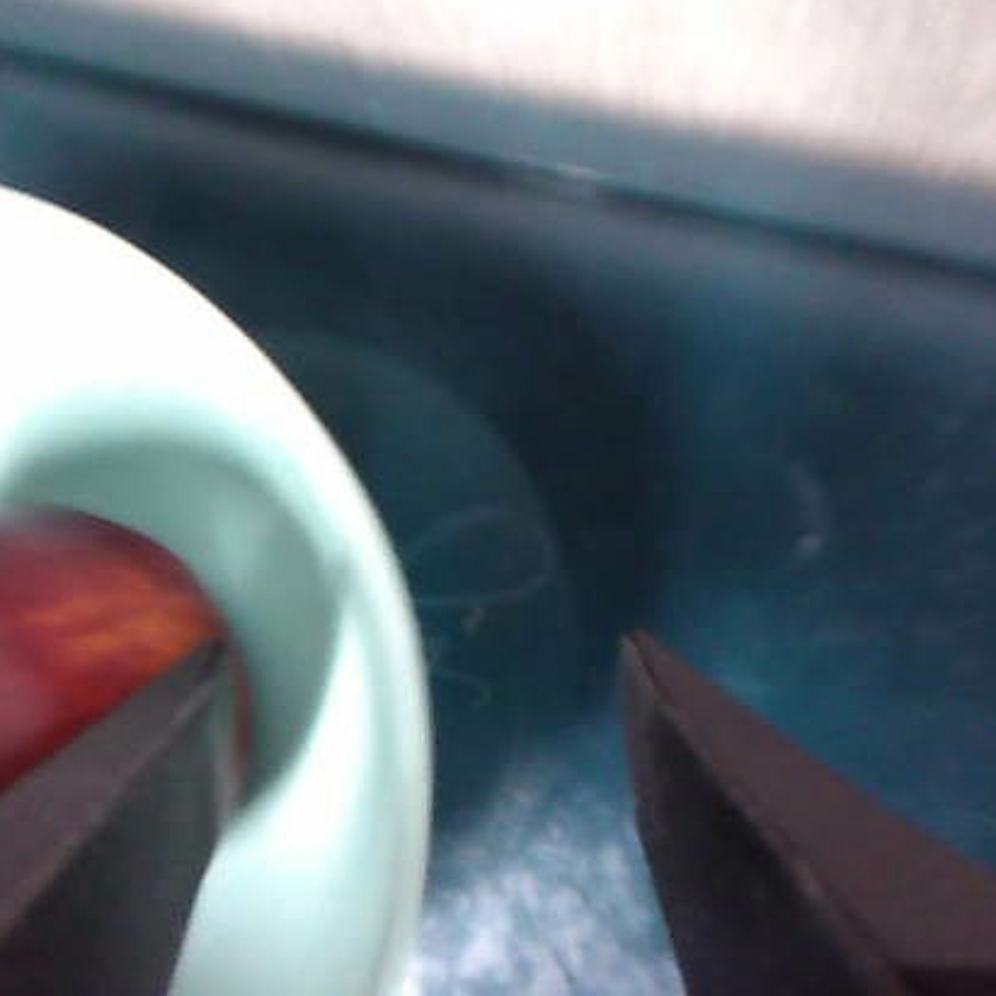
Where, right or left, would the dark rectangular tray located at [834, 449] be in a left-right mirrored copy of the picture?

left

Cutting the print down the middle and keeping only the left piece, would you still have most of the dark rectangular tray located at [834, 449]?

no

